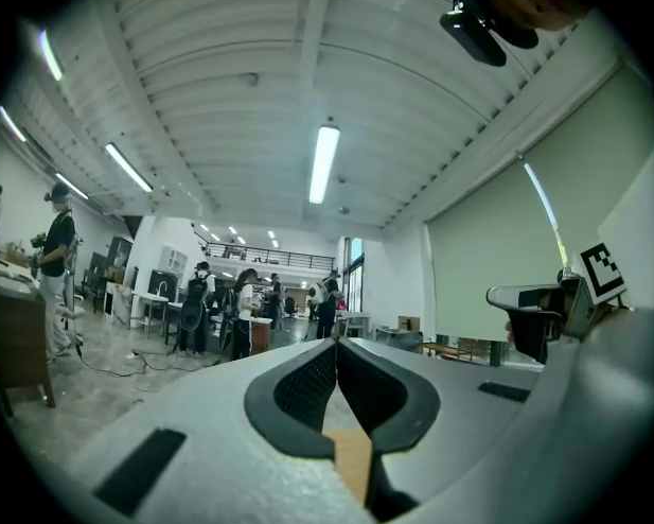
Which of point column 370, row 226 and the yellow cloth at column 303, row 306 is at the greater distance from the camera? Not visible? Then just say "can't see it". can't see it
Find any people and give the pixel. Not visible? Then just say "can't see it". column 198, row 306
Distance of point column 286, row 136 relative to point column 198, row 286? 2.48 m
Can you tell if point column 386, row 336 is more than 0.88 m away from the camera? yes
